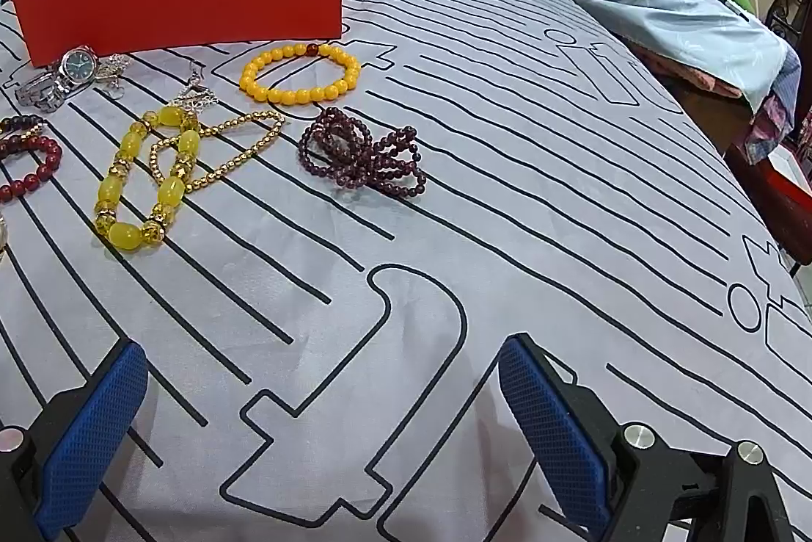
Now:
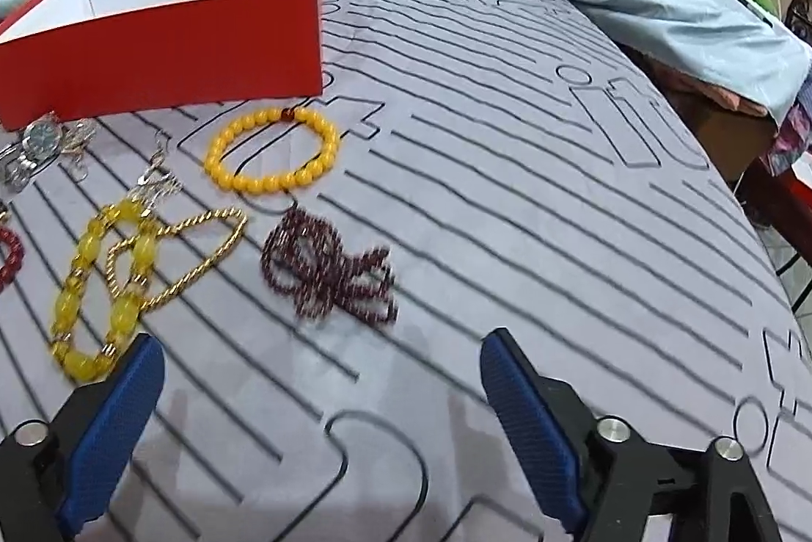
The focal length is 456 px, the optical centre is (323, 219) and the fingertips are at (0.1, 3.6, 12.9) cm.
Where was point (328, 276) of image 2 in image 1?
[362, 156]
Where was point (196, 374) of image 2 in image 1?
[244, 239]
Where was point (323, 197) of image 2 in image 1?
[348, 108]
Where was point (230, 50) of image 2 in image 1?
out of view
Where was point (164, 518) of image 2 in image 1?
[213, 368]
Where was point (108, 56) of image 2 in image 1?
out of view
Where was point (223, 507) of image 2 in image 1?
[274, 349]
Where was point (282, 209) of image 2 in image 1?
[313, 116]
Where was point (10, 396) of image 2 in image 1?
[46, 275]
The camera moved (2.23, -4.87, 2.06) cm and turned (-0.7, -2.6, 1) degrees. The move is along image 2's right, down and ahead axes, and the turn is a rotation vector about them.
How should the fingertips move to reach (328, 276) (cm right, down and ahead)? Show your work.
Same point in image 1: (362, 156)
Lens distortion: small
Corrected for the turn = (362, 156) rotated by (0.7, 2.6, -1) degrees = (382, 149)
Disparity in y = 149 - 276 = -127 px
Pixels from centre = 149 - 219 = -70 px
Depth = (focal length * move down - pixels from centre * move ahead) / disparity = (456 * (-4.87) - (-70) * 2.06) / (-127) = (-2220.72 - (-144.2)) / (-127) = -2076.52 / (-127) = 16.4 cm
Right of the camera = (x - centre x) * depth / focal length = (328 - 323) * 16.4 / 456 = 0.2 cm
Down from the camera = (y - centre y) * depth / focal length = (276 - 219) * 16.4 / 456 = 2.0 cm
From the fingertips = (right, down, depth) - fingertips = (0.2, 2.0, 16.4) - (0.1, 3.6, 12.9) = (0.1, -1.6, 3.5) cm
Is that point where the fingertips would close? no
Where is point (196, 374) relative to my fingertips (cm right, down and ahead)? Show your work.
Same point in image 1: (244, 239)
Lens distortion: too large to triangulate
Depth by eye: about 14.8 cm
Right of the camera: about -4.4 cm
Down from the camera: about 5.4 cm
From the fingertips = (right, down, depth) - fingertips = (-4.4, 5.4, 14.8) - (0.1, 3.6, 12.9) = (-4.5, 1.8, 1.9) cm
Is that point where the fingertips would close? no
